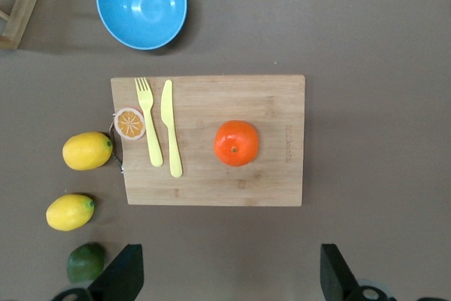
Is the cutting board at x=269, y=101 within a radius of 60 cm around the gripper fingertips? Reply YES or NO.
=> YES
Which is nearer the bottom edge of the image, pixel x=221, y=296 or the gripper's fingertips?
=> pixel x=221, y=296
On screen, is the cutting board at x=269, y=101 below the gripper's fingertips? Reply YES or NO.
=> NO
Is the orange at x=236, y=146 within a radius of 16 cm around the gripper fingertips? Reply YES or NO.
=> NO
